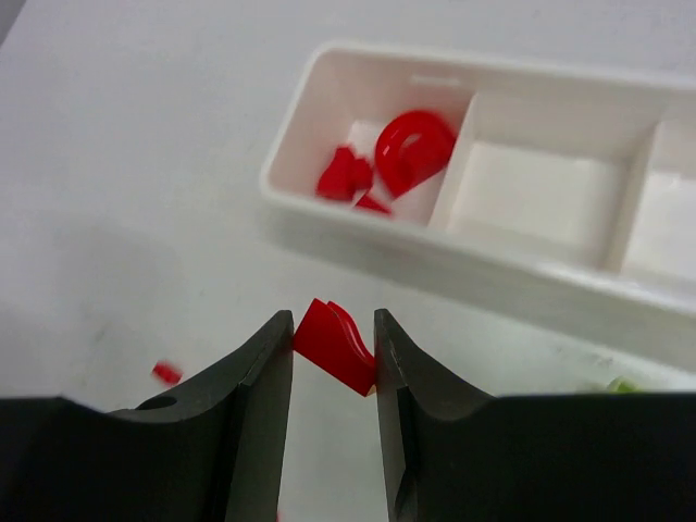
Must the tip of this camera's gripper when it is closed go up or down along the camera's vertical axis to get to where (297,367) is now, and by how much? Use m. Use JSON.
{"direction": "down", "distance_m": 0.042}

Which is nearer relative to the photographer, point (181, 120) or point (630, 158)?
point (630, 158)

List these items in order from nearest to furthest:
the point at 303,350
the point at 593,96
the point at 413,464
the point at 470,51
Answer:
the point at 413,464 → the point at 303,350 → the point at 593,96 → the point at 470,51

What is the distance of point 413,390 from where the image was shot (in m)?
0.079

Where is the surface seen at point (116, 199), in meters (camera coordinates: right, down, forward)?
(-0.183, -0.051, 0.334)

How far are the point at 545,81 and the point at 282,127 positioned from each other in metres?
0.131

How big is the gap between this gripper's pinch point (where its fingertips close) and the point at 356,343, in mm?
12

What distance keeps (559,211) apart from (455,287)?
0.070m

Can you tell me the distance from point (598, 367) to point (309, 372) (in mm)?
155

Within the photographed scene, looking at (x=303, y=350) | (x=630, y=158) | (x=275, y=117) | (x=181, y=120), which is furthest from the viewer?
(x=181, y=120)

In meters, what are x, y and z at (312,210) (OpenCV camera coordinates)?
(-0.018, -0.026, 0.210)

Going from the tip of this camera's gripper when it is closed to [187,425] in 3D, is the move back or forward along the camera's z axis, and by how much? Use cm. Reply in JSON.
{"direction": "back", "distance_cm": 10.0}

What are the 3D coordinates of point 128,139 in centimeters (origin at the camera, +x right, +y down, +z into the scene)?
(-18.0, -10.1, 34.7)

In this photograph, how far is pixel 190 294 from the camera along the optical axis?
292mm

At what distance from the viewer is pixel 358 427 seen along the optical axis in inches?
9.41

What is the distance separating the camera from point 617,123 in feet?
0.675

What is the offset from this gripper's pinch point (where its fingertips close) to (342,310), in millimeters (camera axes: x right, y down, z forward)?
(2, -3, 0)

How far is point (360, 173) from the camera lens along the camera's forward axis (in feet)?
0.848

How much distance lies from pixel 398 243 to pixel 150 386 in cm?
19.1

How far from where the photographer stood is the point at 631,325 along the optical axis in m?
0.213

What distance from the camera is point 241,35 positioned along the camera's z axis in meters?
0.340

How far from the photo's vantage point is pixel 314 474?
23.9 cm

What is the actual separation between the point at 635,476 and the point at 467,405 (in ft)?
0.131

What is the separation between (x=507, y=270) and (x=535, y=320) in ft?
0.167

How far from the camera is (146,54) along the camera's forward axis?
36.7 centimetres

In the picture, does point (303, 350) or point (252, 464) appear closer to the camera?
point (252, 464)

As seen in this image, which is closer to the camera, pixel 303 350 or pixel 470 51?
pixel 303 350
